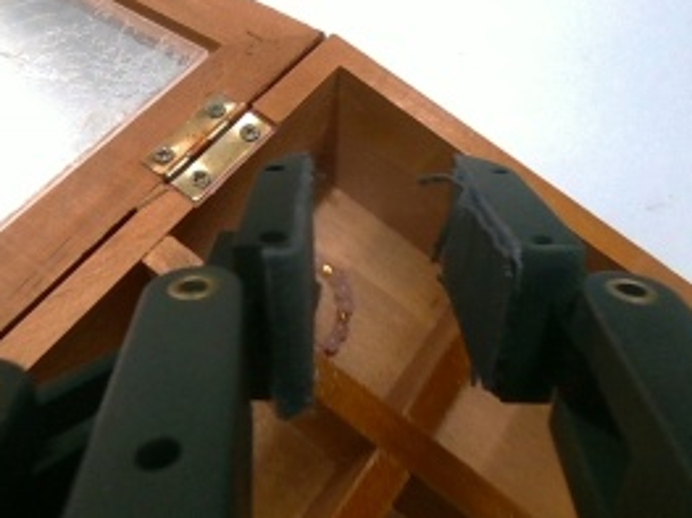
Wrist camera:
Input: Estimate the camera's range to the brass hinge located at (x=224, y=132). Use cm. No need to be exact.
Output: 12 cm
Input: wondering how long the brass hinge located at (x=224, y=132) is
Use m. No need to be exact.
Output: 0.02 m
